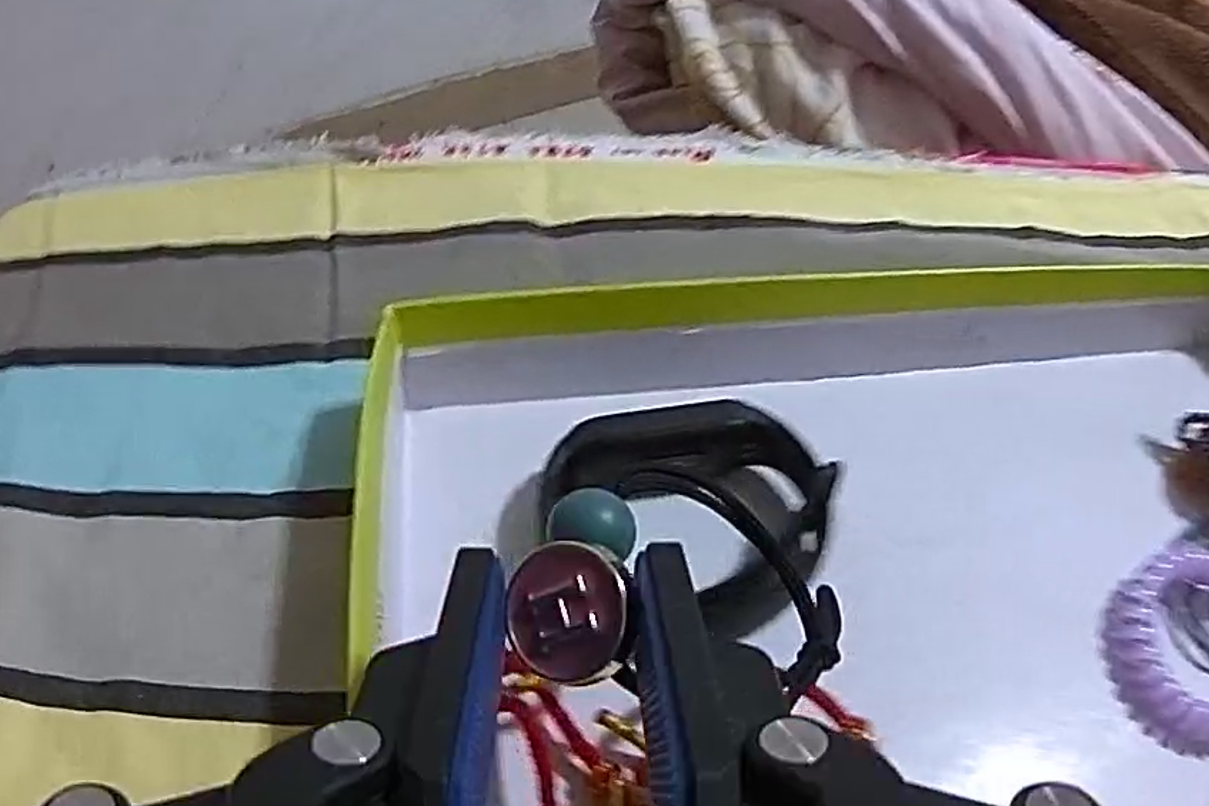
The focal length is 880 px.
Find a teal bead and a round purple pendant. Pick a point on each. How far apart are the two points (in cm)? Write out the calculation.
Teal bead: pixel (588, 518), depth ≈ 13.1 cm
Round purple pendant: pixel (568, 611), depth ≈ 11.7 cm
Difference in the image plane ≈ 1.1 cm
Depth difference = 13.1 − 11.7 = 1.4 cm
Distance = √(difference in the image plane² + depth difference²) = √(1.1² + 1.4²) = 1.8 cm
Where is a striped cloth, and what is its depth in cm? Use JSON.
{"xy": [77, 507], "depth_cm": 19.1}
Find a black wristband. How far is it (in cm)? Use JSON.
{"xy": [692, 480], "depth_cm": 18.8}
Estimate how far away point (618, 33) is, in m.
0.639
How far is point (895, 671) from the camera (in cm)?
16.7
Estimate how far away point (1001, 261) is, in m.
0.277
